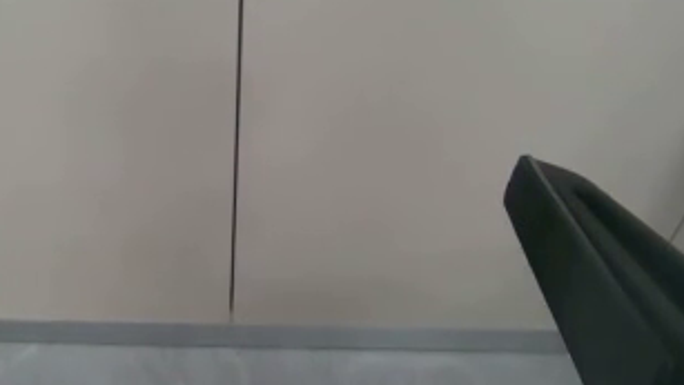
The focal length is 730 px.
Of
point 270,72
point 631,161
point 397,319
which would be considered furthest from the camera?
point 397,319

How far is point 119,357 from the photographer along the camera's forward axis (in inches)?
32.13

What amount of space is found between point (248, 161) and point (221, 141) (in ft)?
0.099

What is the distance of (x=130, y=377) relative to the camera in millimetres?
804

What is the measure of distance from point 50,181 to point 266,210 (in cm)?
19.1

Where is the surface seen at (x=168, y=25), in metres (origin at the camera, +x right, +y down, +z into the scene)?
(-0.125, -0.120, 0.512)

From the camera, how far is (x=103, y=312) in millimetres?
721

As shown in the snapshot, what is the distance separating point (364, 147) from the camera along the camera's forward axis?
61.0cm

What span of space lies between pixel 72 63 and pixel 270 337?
43.3 cm

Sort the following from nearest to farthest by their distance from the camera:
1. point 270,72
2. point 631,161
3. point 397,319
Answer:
point 270,72, point 631,161, point 397,319

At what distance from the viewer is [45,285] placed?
0.685 m

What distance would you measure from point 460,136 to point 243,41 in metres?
0.194

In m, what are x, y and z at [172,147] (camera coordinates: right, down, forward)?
(-0.140, -0.037, 0.587)

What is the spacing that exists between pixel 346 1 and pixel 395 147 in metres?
0.141

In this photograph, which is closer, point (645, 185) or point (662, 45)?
point (662, 45)

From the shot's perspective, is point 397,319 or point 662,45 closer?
point 662,45

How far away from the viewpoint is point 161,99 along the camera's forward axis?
55.3cm

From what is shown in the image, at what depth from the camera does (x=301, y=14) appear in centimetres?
52.0

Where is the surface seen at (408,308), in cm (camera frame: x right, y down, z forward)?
(6.2, 11.7, 75.8)

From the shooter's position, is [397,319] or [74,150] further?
[397,319]

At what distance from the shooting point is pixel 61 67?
20.57 inches

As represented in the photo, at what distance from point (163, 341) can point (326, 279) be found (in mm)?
235

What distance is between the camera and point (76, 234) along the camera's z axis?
64.2cm
